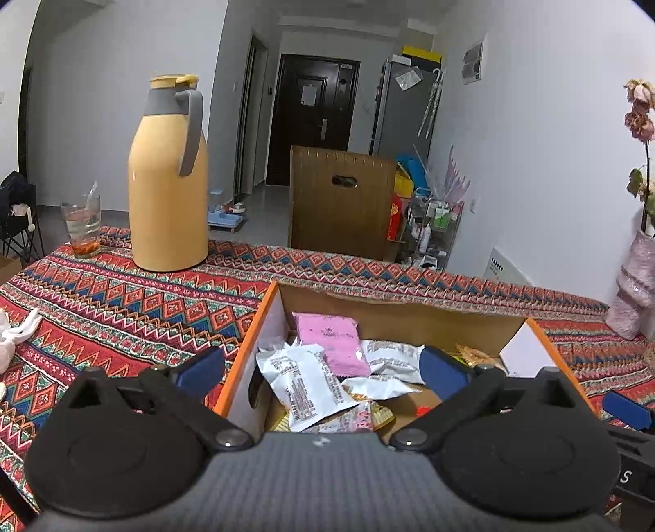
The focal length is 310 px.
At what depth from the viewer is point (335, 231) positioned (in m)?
1.09

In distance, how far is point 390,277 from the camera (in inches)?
20.95

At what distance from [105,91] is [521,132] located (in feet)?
11.05

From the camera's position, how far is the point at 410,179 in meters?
2.45

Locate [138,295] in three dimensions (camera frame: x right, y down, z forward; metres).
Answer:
(-0.261, 0.031, 0.376)

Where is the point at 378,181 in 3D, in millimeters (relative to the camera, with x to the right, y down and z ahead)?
(200, -336, 1069)

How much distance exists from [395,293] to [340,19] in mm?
4462

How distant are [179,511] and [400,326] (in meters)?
0.33

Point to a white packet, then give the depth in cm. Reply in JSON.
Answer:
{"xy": [307, 384], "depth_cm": 22.8}

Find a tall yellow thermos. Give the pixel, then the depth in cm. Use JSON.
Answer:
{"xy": [168, 181], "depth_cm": 38.7}

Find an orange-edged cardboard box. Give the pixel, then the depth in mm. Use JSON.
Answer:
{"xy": [409, 316], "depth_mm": 338}

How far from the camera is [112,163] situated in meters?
2.35

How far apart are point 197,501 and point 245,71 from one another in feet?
11.75

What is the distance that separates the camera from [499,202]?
4.536ft

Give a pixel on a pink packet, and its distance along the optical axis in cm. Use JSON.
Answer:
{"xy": [331, 340], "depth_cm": 28.8}

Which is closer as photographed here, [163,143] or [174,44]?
[163,143]

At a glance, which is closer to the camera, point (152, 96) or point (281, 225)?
point (152, 96)

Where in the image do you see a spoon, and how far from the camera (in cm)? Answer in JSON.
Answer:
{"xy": [91, 194], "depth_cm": 44.1}

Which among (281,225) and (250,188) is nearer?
(281,225)

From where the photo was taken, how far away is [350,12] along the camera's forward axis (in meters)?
2.94

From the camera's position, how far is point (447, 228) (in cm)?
178.5

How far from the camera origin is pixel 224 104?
2.45 metres
